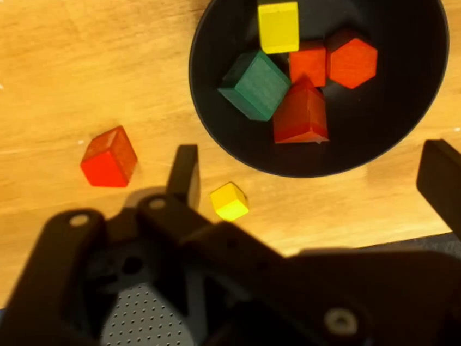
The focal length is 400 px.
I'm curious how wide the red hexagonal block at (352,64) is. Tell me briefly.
1.4 in wide.
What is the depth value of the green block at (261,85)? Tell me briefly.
Around 11.6 in.
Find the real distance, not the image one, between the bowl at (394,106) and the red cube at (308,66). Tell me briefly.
Roughly 2.9 in in a straight line.
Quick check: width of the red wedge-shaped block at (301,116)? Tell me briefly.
About 1.6 in, judging by the image.
